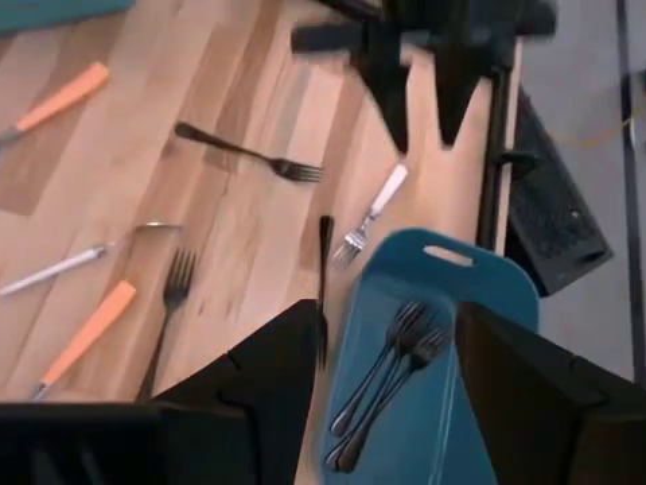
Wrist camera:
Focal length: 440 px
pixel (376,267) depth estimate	49 cm
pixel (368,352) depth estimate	48 cm
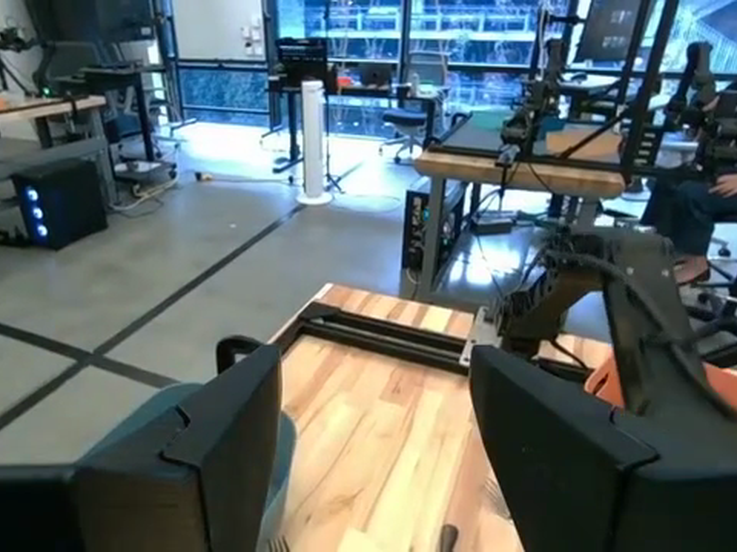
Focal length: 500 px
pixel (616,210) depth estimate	351 cm
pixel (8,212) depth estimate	311 cm
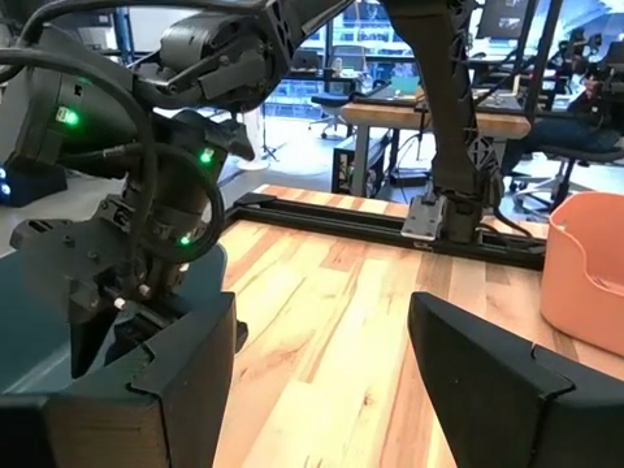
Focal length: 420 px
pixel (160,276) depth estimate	27 cm
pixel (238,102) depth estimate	26 cm
